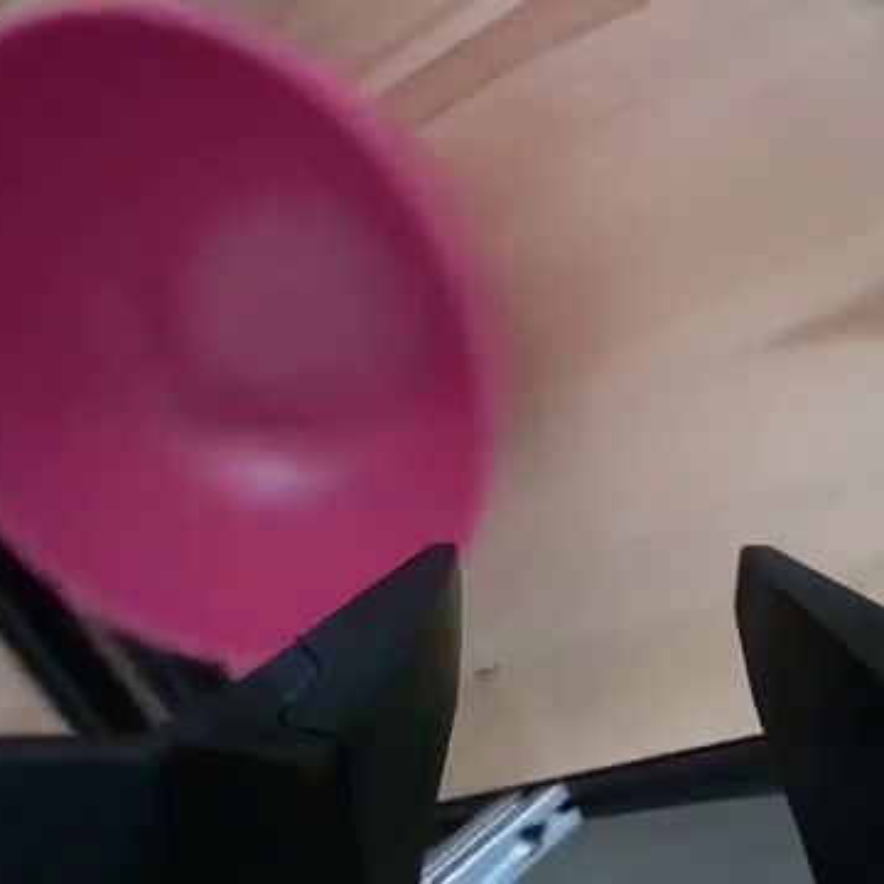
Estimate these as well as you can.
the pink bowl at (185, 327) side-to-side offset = 11.7 cm left
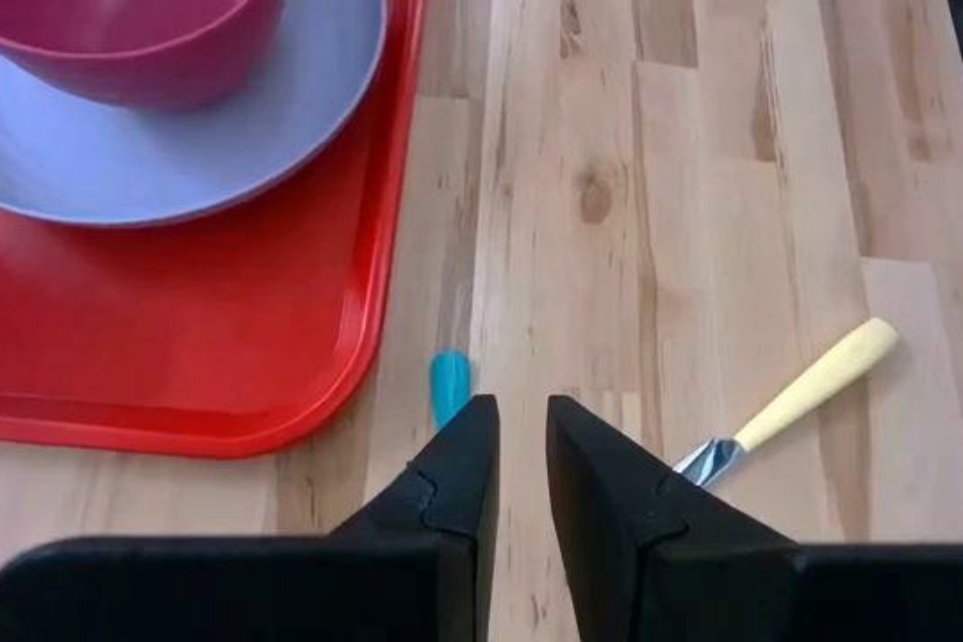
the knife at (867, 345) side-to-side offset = 19.0 cm right
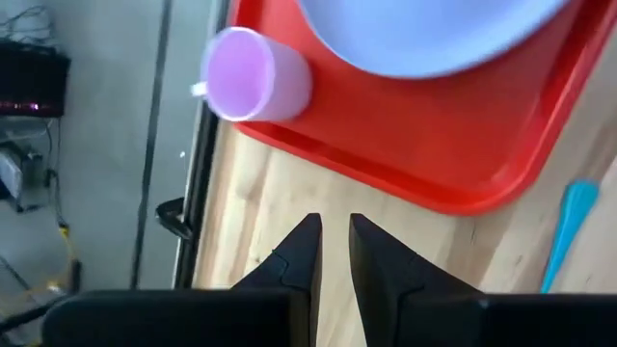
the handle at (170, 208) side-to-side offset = 22.9 cm left
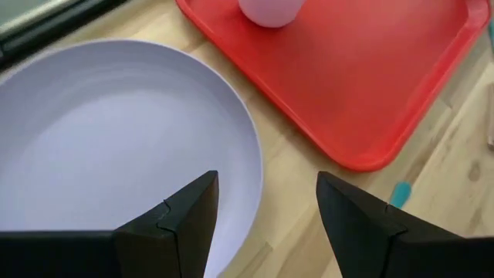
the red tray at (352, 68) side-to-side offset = 13.2 cm right
